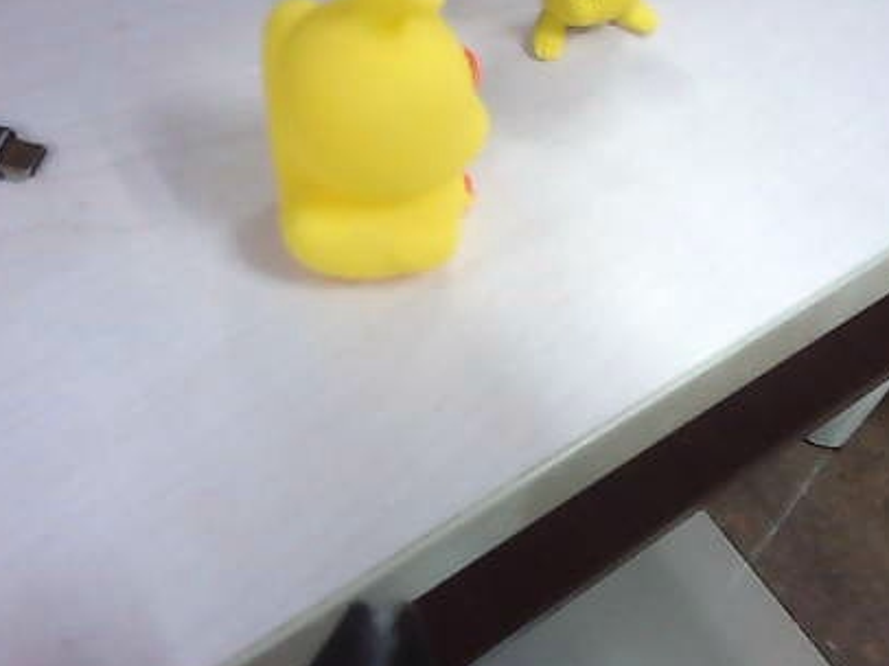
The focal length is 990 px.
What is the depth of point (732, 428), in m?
0.20
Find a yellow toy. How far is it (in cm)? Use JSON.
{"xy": [379, 121], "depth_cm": 16.1}
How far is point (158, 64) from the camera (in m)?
0.22
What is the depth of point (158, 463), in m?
0.17
